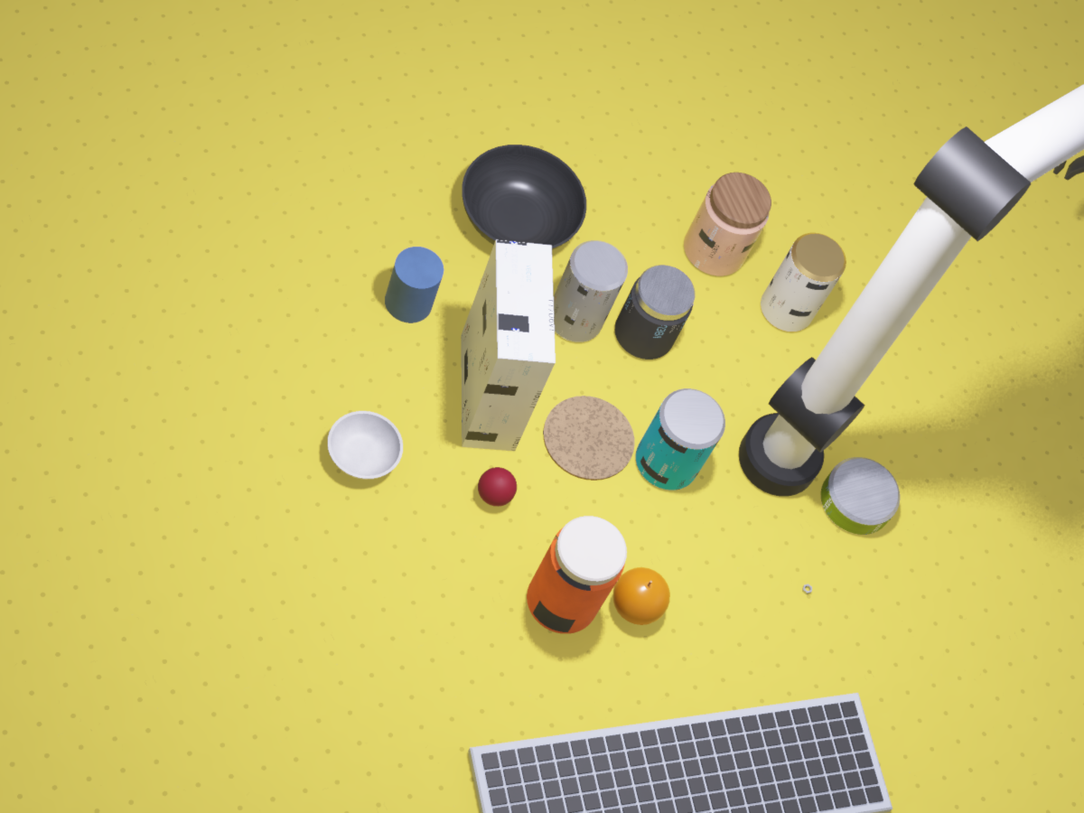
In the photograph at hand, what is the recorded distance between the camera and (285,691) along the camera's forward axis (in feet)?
6.68

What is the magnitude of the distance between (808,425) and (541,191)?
0.46 metres

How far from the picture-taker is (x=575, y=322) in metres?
2.27

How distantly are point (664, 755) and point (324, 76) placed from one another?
91.5 centimetres

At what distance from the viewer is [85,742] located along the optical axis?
196.6cm

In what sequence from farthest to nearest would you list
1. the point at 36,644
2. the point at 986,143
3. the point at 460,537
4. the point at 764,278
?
the point at 764,278
the point at 460,537
the point at 36,644
the point at 986,143

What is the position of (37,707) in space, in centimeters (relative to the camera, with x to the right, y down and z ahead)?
(-49.5, 29.6, 197.2)

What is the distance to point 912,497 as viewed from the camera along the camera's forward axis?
7.582 feet

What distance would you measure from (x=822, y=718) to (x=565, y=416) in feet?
1.44

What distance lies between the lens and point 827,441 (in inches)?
84.41

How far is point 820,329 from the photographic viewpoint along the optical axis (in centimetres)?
239.6

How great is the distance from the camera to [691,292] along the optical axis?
225.3 cm

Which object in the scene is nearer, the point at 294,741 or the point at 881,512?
the point at 294,741

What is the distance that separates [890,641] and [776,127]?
692mm

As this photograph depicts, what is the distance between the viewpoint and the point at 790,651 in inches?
85.91

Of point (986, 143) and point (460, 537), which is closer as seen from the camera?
point (986, 143)

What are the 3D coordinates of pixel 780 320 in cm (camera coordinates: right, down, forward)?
(28.0, -10.1, 236.3)
